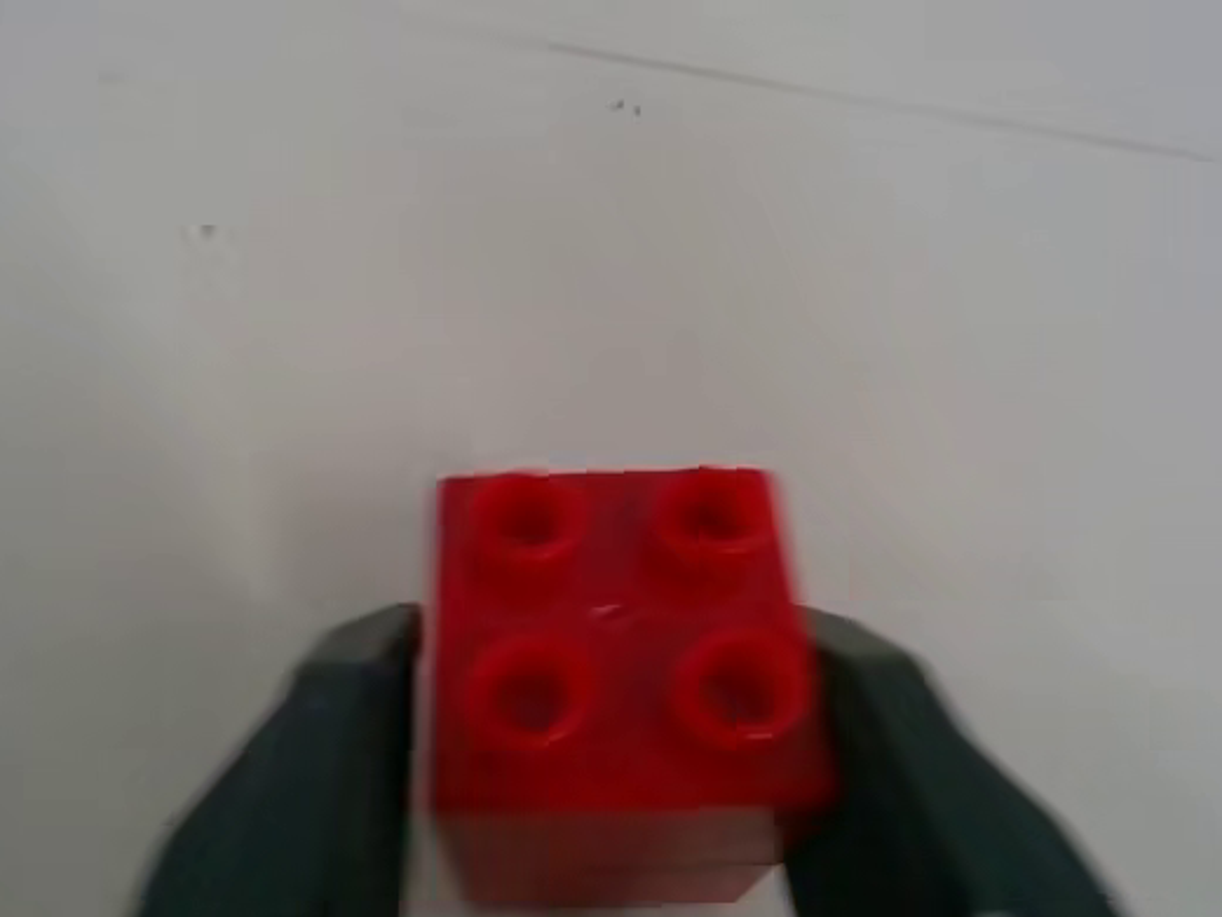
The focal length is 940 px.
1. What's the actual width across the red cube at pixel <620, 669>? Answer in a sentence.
To grasp the red cube at pixel <620, 669>, the gripper must open about 3.2 centimetres.
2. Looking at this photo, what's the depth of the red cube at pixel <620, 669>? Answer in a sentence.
The distance between the lens and the red cube at pixel <620, 669> is 7.8 centimetres.
